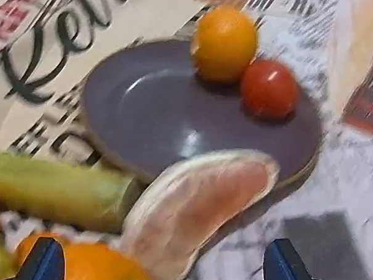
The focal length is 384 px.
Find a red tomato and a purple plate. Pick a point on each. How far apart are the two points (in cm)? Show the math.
Red tomato: pixel (269, 89), depth ≈ 29.0 cm
Purple plate: pixel (167, 114), depth ≈ 30.6 cm
Offset across the image ≈ 8.2 cm
Depth offset = 30.6 - 29.0 = 1.6 cm
Distance = √(offset across the image² + depth offset²) = √(8.2² + 1.6²) = 8.4 cm
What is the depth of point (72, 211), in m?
0.221
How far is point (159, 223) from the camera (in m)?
0.202
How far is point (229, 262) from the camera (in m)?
0.219
